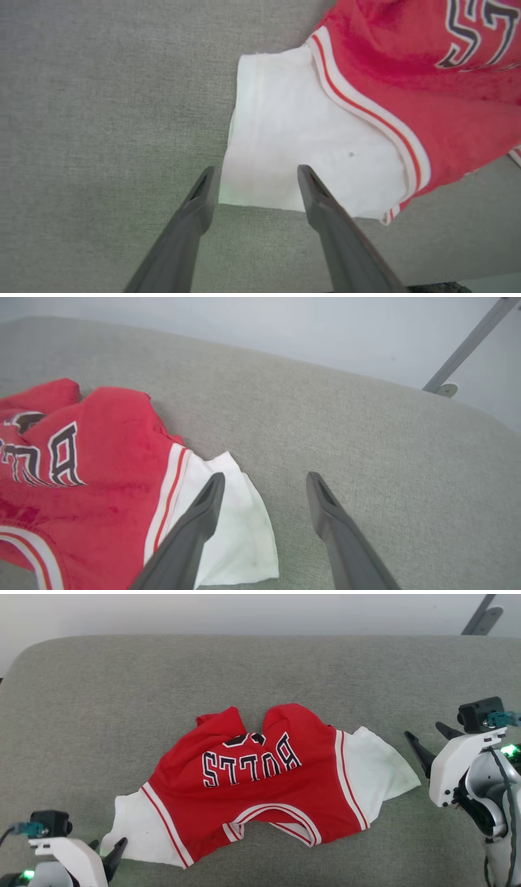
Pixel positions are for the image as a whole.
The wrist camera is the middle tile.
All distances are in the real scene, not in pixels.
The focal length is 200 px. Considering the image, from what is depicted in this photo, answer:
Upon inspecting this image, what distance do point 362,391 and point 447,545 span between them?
219 millimetres

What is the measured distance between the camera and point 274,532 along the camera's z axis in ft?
0.652

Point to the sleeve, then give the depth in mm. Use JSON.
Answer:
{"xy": [240, 524], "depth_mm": 201}

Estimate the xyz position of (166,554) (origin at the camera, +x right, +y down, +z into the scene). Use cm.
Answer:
(-3.0, 3.6, 6.5)

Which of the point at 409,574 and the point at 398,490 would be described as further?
the point at 398,490

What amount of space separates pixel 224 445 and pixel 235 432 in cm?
2.4

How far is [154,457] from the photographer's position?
0.666ft

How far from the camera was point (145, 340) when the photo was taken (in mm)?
363

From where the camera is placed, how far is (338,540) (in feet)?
0.228

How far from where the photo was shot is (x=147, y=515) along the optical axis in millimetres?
196

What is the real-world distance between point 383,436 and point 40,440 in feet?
1.221

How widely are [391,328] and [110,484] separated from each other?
0.525 m

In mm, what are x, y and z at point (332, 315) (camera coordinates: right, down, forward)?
(147, -258, 402)

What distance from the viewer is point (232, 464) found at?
0.219 m

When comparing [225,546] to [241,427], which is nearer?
[225,546]

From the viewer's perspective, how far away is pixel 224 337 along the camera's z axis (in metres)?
0.501

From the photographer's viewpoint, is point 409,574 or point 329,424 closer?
point 409,574

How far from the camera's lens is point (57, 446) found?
177mm
